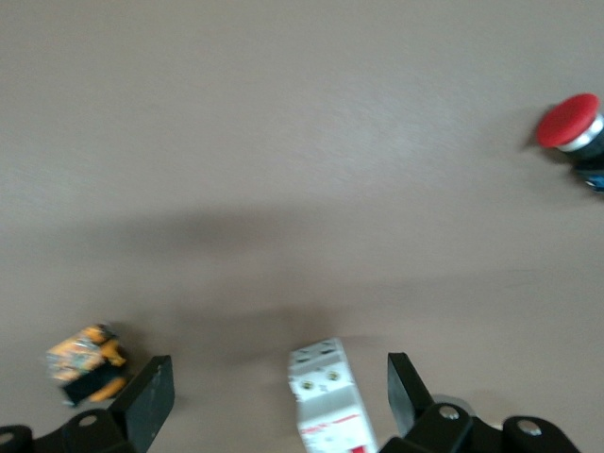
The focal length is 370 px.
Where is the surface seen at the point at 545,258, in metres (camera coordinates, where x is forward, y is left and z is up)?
(0.264, -0.176, -0.022)

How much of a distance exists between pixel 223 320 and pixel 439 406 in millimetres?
187

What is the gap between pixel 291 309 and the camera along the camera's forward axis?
10.42 inches

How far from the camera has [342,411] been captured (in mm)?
210

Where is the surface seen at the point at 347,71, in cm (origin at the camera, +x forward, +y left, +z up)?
(24.4, -2.9, 10.5)

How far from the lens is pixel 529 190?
0.257m

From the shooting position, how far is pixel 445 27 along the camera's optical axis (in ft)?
0.791

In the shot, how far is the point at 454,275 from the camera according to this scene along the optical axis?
0.866ft

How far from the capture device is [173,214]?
25.4 cm

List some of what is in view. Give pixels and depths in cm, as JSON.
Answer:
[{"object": "white breaker", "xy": [327, 396], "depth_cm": 22.4}]

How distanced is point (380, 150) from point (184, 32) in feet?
0.499

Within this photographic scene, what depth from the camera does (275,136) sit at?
24.9cm

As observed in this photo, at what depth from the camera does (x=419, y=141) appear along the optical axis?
25.1cm

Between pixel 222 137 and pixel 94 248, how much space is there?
0.393ft

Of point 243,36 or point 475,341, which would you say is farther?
point 475,341

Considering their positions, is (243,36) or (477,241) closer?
(243,36)

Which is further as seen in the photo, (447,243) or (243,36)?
(447,243)

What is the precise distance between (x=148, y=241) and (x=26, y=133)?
0.354ft
